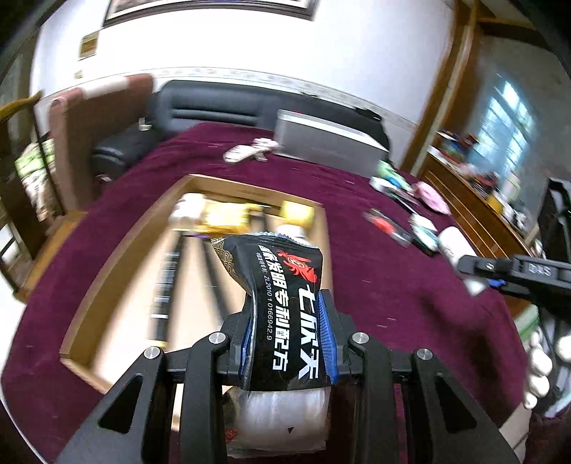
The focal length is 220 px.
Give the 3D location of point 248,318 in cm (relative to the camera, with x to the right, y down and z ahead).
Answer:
(-1.5, 3.1, 8.5)

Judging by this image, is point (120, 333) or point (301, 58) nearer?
point (120, 333)

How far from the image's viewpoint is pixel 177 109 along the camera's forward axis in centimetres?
117.1

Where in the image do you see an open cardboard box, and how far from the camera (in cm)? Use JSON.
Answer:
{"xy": [118, 257], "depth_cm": 16.5}

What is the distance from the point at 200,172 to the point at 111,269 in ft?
0.884

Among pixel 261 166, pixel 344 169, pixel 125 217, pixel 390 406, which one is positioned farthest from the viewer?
pixel 344 169

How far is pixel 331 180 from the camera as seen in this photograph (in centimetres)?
49.0

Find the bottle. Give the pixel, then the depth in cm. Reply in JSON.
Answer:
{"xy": [457, 246], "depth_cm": 18.7}

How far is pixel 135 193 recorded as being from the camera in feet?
0.908

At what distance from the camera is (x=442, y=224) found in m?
0.507

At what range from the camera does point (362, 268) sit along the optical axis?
0.972 ft

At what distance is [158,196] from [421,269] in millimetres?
454

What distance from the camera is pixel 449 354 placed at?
8.24 inches

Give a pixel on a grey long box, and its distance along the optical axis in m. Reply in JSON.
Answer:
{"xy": [328, 139], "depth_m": 0.483}

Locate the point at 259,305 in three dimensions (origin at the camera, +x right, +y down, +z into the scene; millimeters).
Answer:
(-11, 25, 85)

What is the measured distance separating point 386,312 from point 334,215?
0.642 ft

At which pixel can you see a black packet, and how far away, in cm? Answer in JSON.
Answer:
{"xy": [282, 303], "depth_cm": 9.0}

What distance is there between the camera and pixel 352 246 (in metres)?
0.326

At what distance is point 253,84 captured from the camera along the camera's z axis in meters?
1.333

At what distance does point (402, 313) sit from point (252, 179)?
1.116 ft
